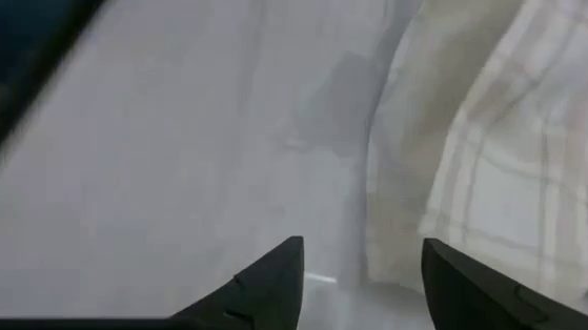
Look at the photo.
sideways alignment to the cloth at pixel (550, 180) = right by 0.099 meters
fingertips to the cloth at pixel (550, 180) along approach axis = 0.069 meters
